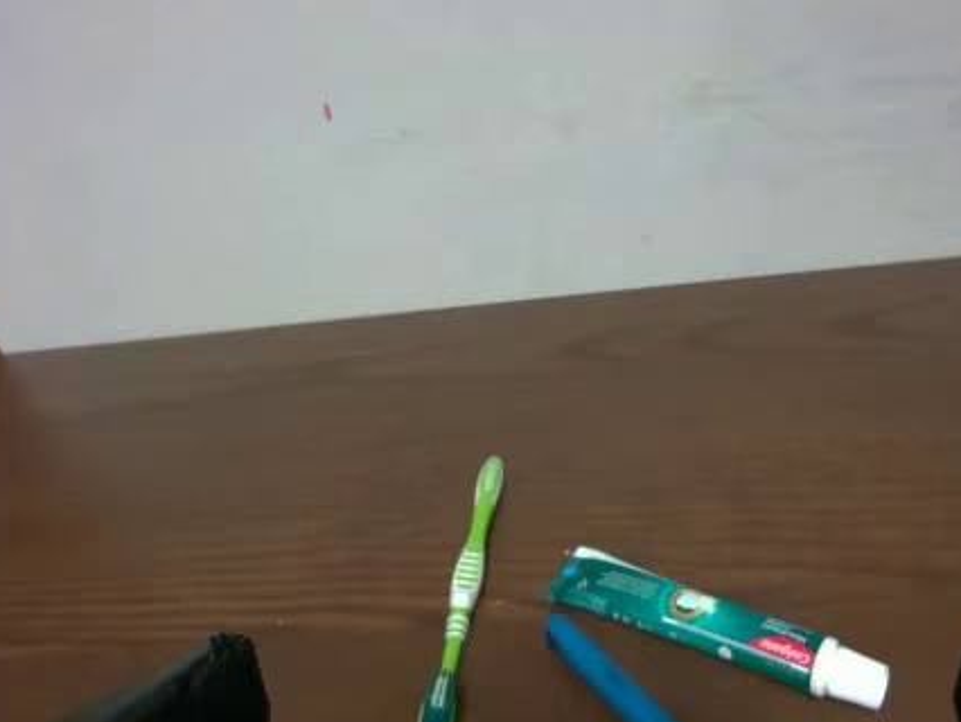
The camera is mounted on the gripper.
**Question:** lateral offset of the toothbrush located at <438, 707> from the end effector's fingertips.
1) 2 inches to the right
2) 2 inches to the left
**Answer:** 2) 2 inches to the left

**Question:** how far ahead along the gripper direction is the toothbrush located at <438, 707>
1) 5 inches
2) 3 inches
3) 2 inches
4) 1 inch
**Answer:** 1) 5 inches

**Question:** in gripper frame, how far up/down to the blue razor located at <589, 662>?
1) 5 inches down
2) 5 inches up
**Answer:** 1) 5 inches down

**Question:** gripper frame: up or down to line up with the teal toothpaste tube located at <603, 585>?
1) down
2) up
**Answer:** 1) down

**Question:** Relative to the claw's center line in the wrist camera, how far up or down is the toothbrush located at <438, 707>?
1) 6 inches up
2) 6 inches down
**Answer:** 2) 6 inches down

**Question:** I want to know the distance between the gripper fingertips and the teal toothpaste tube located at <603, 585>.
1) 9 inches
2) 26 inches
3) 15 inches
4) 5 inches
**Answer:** 1) 9 inches

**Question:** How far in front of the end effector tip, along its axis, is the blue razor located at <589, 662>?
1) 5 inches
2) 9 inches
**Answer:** 1) 5 inches

